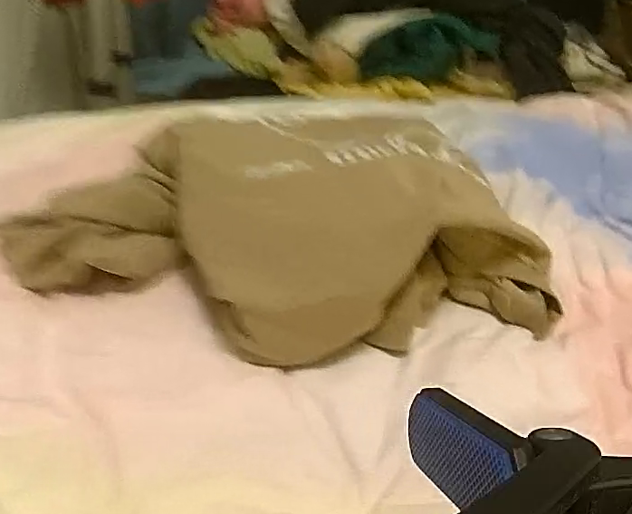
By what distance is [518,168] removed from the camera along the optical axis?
1.872 ft

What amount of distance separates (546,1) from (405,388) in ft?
5.252

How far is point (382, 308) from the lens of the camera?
0.379 meters

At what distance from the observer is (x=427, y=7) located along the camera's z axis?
1233 millimetres

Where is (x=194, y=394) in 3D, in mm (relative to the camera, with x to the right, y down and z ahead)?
(-61, 71, 338)

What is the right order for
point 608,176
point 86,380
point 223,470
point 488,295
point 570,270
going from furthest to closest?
point 608,176 > point 570,270 > point 488,295 > point 86,380 > point 223,470

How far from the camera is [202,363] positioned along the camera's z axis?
0.358 meters

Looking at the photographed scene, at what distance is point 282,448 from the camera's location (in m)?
0.313

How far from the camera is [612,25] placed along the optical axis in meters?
1.512

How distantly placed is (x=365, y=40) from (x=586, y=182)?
74.0 cm

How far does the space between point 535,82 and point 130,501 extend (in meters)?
1.191

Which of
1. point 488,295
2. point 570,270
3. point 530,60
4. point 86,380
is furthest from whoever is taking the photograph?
point 530,60

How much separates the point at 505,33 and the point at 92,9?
2.676 feet

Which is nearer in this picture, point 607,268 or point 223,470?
point 223,470

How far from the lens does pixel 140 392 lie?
339mm

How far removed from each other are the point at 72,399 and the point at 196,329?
83 millimetres

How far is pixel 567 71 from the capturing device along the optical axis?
1310 millimetres

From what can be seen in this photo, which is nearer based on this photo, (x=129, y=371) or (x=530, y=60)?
(x=129, y=371)

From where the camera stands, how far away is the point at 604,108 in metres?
0.717

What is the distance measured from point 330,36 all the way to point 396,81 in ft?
0.491

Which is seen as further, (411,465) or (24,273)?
(24,273)

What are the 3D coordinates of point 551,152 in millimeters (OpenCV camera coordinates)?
(223, -94, 601)

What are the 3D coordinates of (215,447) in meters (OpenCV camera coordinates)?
(-0.046, 0.091, 0.311)
